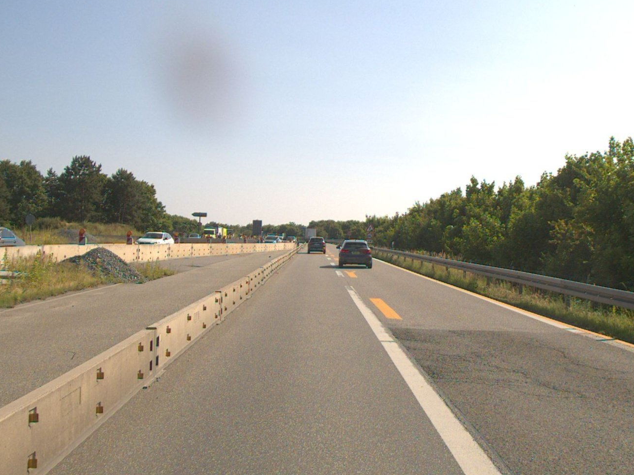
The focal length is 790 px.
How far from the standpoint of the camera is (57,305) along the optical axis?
55.9 feet

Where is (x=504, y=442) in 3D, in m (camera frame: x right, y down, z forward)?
(1.41, 1.47, 5.93)

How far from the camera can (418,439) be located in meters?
6.00

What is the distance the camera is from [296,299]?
19.7m

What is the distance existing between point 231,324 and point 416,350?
4.07m

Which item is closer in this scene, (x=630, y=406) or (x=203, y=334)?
(x=630, y=406)

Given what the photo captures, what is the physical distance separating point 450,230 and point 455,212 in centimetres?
139

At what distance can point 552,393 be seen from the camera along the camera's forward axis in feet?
26.4

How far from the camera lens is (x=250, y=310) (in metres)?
16.5

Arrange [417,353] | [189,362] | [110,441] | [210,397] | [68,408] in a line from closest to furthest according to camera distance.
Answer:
[68,408]
[110,441]
[210,397]
[189,362]
[417,353]

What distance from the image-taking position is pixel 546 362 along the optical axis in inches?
403

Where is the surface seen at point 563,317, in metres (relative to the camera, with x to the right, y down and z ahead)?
(5.23, 1.63, 16.59)

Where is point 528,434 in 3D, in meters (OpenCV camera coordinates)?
(1.68, 1.50, 6.25)

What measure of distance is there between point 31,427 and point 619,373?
23.8ft

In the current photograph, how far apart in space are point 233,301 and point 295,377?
26.0 feet

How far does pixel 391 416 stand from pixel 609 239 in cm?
2260

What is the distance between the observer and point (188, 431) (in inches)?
240

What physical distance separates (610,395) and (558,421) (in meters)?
1.58

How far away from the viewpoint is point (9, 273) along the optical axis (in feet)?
65.1

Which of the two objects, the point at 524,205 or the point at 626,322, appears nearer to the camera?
the point at 626,322

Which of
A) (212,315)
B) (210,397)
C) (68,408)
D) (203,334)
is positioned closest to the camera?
(68,408)

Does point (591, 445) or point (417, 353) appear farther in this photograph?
point (417, 353)

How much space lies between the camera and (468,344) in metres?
11.6
